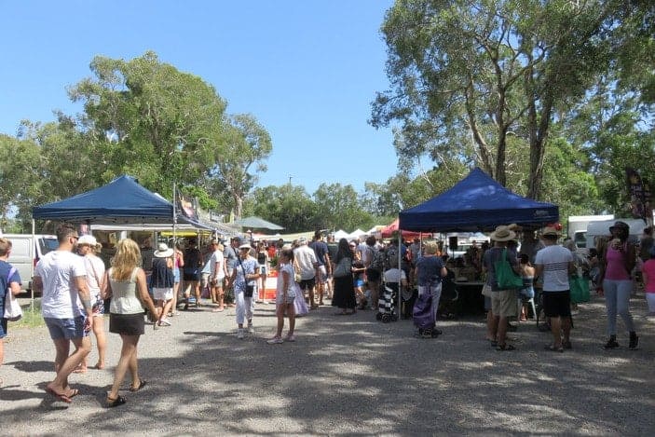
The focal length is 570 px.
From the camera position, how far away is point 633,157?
24.0 metres

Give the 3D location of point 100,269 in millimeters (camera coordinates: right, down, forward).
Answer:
(-2589, 584, 6512)

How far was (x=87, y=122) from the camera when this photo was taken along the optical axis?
38.9 m

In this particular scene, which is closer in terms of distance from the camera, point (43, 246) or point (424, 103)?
point (43, 246)

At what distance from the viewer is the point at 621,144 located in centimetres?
2464

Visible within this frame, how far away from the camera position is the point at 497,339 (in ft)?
25.9

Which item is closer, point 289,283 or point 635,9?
point 289,283

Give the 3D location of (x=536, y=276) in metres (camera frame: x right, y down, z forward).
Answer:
(2.94, 0.81, 8.05)

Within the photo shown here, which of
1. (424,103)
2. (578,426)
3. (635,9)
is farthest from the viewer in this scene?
(424,103)

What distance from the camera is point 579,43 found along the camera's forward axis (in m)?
13.7

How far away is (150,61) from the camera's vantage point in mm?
31641

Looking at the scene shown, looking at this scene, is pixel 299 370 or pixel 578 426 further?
pixel 299 370

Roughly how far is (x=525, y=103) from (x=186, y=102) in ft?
58.8

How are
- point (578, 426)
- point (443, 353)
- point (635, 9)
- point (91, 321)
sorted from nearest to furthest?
point (578, 426) → point (91, 321) → point (443, 353) → point (635, 9)

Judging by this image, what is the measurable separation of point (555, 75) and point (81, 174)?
122 feet

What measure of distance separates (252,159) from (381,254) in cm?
4113

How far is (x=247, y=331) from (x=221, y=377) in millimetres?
3134

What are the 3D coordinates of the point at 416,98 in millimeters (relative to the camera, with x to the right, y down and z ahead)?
(3134, -4256, 20250)

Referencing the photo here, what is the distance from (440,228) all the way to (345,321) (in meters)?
2.96

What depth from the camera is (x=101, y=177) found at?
36031 mm

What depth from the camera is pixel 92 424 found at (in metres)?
4.72

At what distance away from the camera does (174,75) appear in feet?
104

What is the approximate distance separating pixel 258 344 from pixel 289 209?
233 ft
